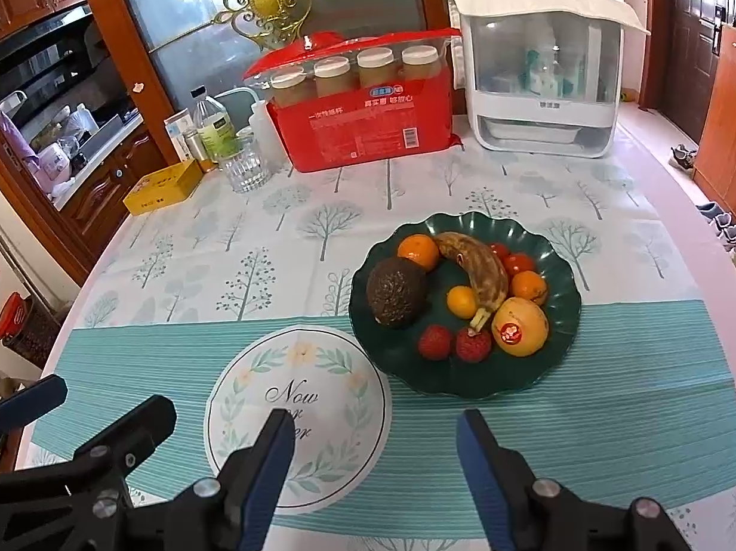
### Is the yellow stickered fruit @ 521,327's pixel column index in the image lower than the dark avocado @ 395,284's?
no

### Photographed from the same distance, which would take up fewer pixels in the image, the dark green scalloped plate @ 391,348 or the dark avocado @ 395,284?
the dark avocado

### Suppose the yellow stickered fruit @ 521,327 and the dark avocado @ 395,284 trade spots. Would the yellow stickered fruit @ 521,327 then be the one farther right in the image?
no

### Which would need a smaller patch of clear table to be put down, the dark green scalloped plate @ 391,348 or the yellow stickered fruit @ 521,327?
the yellow stickered fruit

